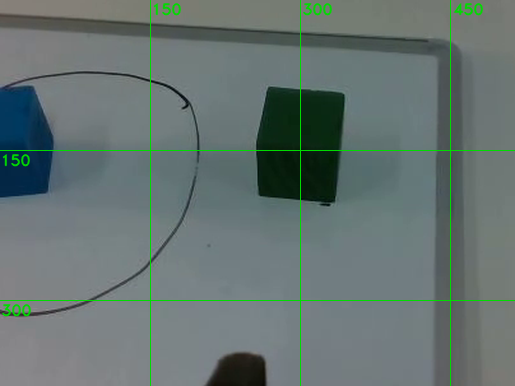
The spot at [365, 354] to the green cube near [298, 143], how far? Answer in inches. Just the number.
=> 5.0
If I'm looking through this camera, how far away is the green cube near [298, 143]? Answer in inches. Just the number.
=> 17.7
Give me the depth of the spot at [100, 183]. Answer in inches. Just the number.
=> 19.9
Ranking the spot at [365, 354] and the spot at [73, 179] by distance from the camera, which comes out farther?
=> spot at [73, 179]
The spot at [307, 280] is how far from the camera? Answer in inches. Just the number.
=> 17.5
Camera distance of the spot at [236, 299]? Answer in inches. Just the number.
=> 17.3
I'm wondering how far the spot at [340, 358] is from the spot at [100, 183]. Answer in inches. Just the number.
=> 7.8
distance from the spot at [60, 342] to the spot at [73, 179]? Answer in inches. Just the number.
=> 4.7
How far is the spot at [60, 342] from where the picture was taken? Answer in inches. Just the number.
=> 16.9
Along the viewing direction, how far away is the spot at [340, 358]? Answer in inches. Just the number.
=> 16.2
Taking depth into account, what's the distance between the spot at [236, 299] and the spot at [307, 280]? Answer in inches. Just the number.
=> 1.7
